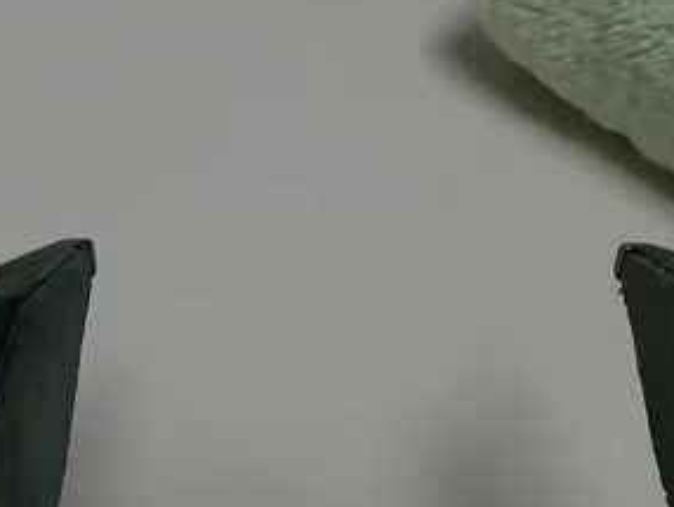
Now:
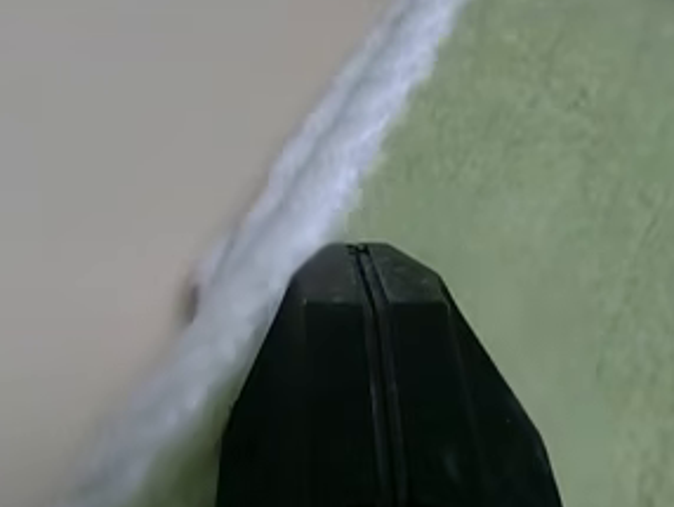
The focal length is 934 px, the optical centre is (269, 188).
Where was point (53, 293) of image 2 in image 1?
out of view
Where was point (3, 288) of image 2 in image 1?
out of view
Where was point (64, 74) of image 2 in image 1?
out of view
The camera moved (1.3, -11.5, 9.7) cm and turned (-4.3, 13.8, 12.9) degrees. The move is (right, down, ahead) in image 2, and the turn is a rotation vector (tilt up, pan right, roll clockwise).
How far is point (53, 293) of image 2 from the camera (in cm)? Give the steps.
Same point in image 1: out of view, so can't triangulate
Estimated depth ≈ 16.5 cm
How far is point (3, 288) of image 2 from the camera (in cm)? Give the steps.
Same point in image 1: out of view, so can't triangulate
Estimated depth ≈ 16.6 cm
